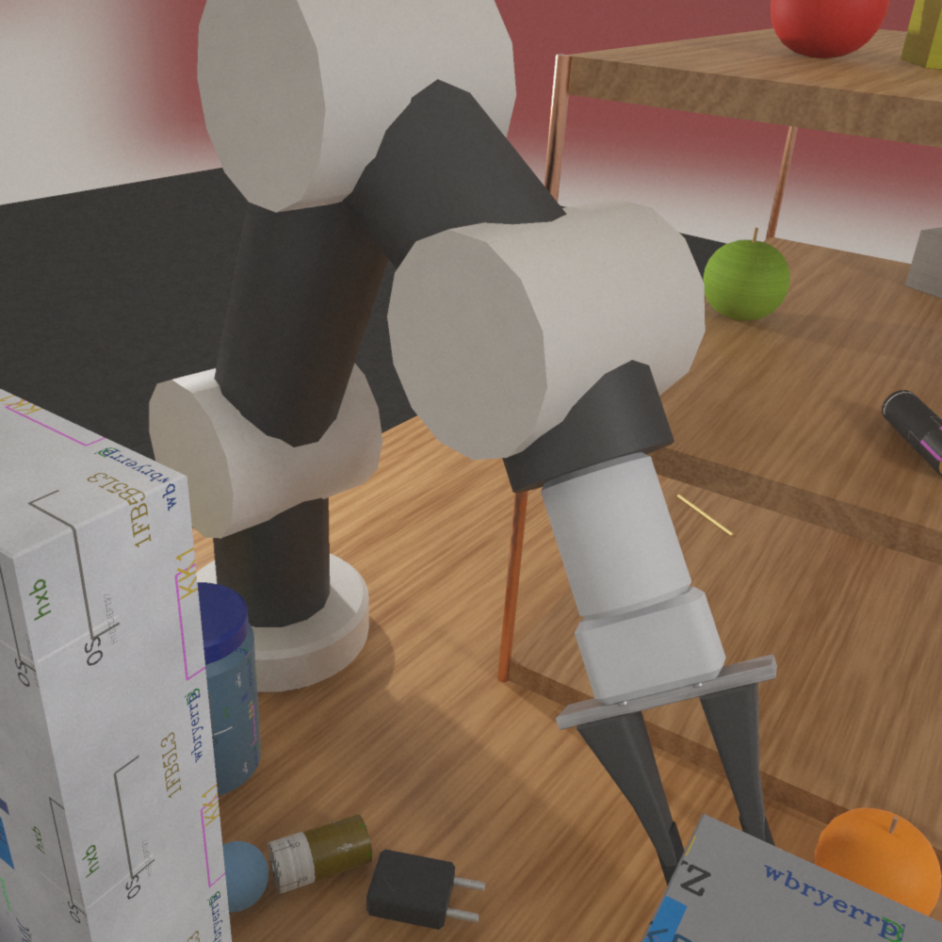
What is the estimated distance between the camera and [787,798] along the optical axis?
572mm

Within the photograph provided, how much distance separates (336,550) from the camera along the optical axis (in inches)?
30.80

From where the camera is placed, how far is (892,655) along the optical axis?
678mm

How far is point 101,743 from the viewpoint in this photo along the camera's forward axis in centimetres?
27.9

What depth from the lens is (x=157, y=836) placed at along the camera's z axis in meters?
0.31

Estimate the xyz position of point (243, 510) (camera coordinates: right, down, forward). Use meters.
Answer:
(-0.132, 0.023, 0.560)

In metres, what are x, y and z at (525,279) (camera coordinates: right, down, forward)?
(0.021, -0.075, 0.374)

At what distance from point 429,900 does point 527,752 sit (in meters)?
0.14

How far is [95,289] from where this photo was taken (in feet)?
12.39

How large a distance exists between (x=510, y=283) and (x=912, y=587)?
1.730 ft

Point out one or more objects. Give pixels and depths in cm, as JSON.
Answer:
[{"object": "battery", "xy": [916, 425], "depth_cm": 52.9}]

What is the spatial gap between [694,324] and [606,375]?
63mm

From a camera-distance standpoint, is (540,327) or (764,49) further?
(764,49)

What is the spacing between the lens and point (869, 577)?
2.501ft

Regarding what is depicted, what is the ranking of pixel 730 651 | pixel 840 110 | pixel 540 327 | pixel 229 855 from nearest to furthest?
pixel 540 327, pixel 840 110, pixel 229 855, pixel 730 651

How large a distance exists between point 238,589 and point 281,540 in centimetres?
5.0

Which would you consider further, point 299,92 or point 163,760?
point 299,92

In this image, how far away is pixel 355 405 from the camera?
1.955 ft
